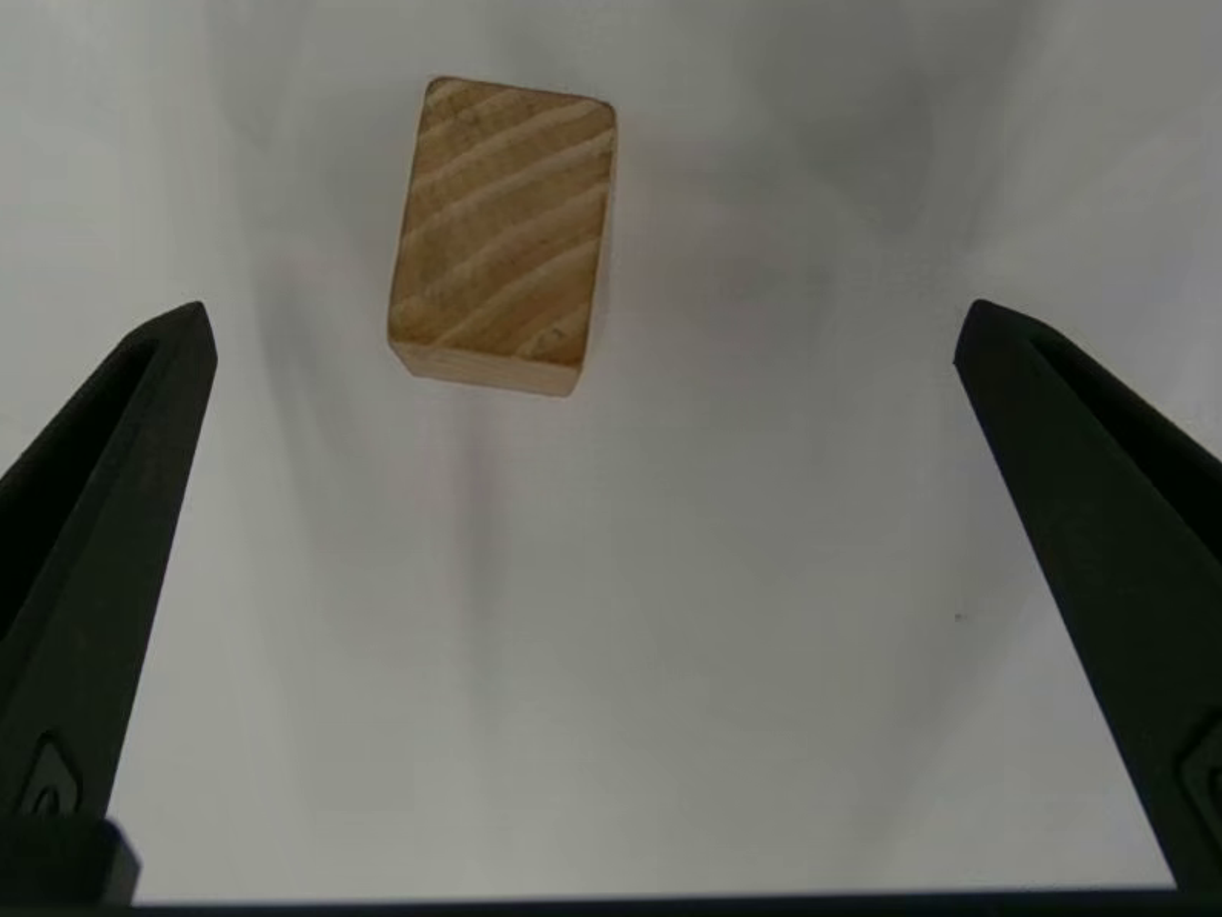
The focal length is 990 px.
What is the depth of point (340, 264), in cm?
14.7
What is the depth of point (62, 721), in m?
0.079
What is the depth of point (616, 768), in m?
0.217
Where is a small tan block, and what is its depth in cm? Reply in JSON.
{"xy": [516, 146], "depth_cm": 12.7}
